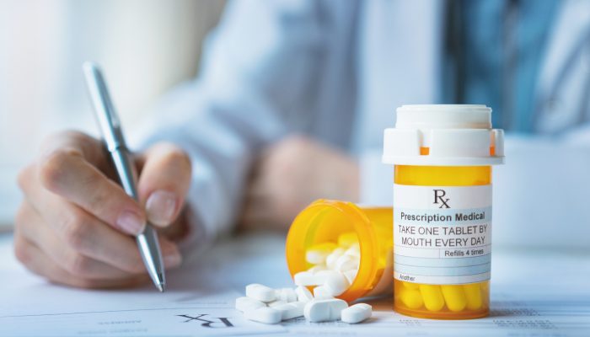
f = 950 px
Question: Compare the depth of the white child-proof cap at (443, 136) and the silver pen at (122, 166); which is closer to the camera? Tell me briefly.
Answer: The white child-proof cap, I think.

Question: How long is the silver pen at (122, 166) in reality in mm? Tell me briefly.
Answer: About 116 millimetres.

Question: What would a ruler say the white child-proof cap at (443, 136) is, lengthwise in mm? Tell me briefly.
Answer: around 47 millimetres

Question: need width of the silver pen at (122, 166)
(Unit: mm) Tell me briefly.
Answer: Around 8 millimetres across.

